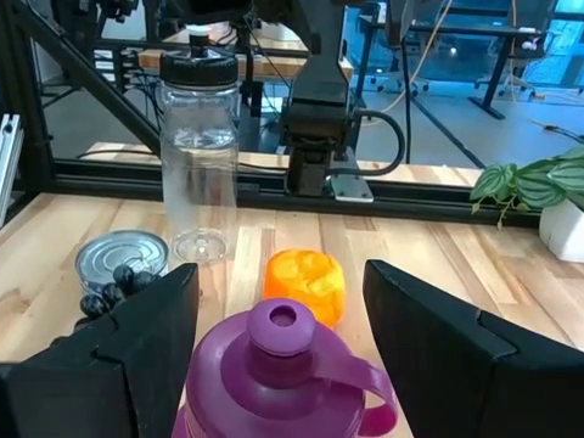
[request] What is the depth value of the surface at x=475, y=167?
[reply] 299.8 cm
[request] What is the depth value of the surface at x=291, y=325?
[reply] 9.2 cm
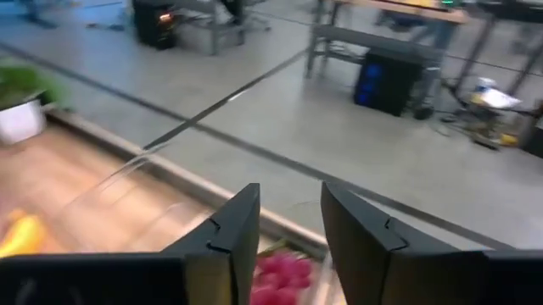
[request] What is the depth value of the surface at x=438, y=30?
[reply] 233.3 cm
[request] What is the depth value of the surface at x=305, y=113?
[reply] 240.3 cm
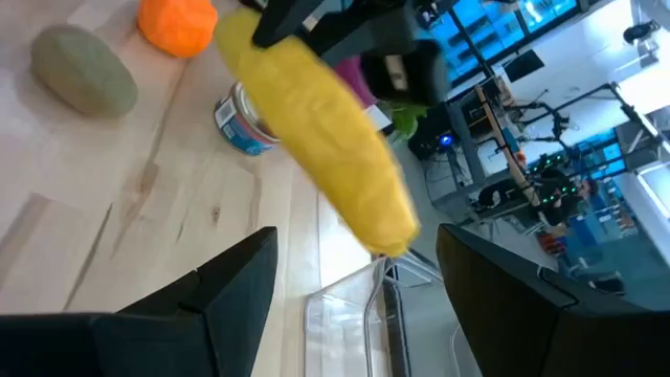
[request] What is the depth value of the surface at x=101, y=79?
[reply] 24.5 cm
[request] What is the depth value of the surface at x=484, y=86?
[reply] 368.7 cm
